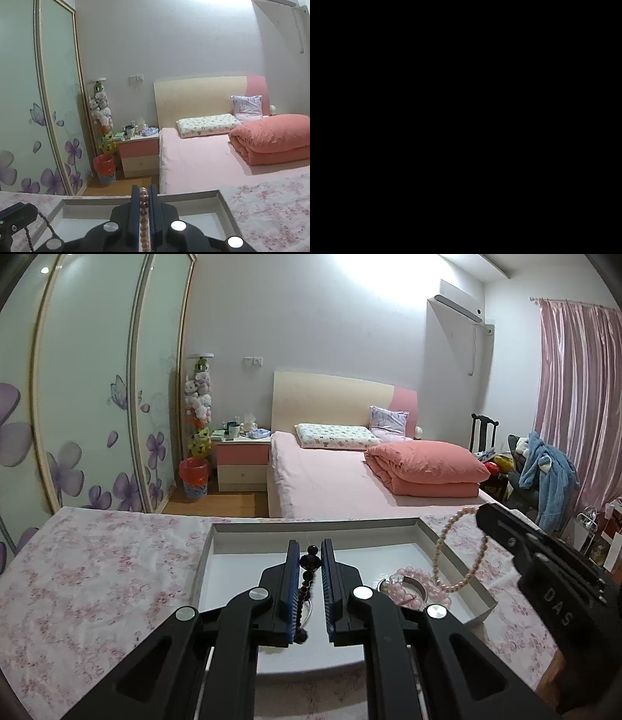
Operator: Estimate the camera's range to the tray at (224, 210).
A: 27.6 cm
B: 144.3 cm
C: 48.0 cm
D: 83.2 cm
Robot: A
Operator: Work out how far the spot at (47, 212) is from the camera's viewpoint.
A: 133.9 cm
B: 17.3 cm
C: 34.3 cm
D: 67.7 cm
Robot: C
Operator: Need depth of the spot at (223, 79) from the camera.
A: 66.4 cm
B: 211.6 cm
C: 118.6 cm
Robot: B
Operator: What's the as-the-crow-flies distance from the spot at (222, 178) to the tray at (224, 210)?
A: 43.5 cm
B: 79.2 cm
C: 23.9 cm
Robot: B
